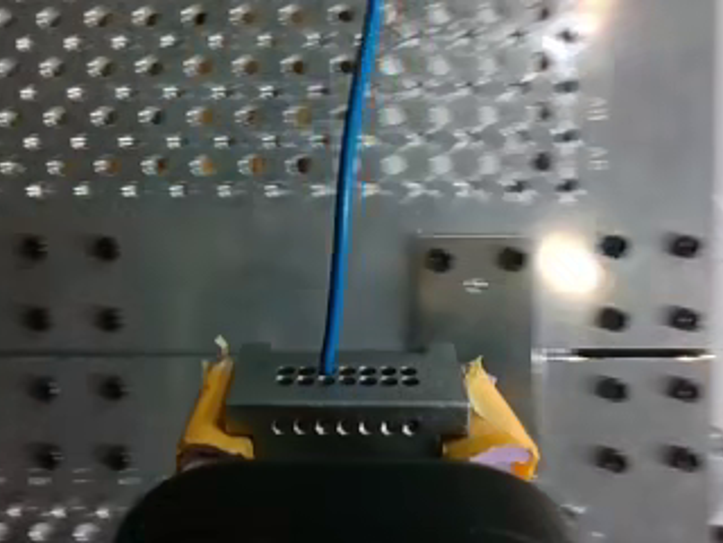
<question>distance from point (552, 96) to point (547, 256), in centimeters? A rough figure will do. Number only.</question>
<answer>7</answer>
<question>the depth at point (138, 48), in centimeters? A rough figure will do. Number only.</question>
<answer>28</answer>
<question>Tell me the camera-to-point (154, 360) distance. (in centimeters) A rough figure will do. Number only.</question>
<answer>29</answer>
